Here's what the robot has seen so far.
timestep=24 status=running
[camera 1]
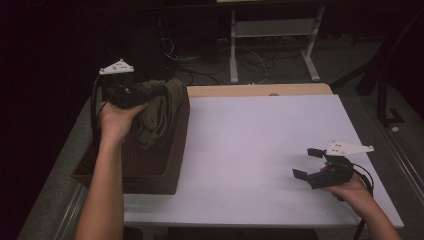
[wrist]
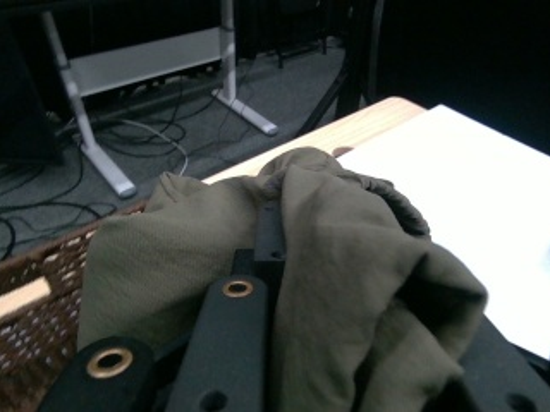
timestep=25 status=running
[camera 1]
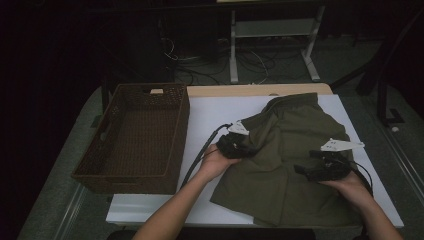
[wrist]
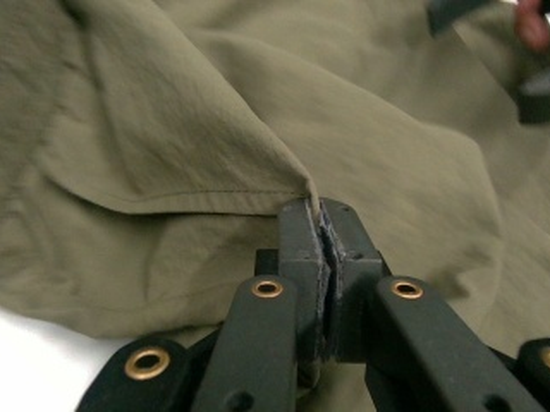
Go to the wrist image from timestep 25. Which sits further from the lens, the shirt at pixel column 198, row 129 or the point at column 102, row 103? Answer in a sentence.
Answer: My answer is the point at column 102, row 103.
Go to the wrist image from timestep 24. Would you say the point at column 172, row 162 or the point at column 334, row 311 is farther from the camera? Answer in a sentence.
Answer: The point at column 172, row 162 lies farther out.
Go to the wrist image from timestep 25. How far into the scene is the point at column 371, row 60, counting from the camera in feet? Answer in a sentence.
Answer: The depth is 0.7 ft.
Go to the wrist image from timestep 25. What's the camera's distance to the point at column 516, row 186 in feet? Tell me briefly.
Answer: Roughly 0.6 ft from the viewpoint.
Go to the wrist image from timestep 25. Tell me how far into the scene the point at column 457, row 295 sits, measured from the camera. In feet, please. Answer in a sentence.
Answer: The point at column 457, row 295 sits about 0.4 ft away.
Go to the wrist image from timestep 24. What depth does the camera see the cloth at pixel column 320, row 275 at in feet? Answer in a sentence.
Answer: It's 0.2 ft away.
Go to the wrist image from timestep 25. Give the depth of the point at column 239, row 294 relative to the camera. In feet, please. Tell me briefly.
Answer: Close to 0.2 ft.
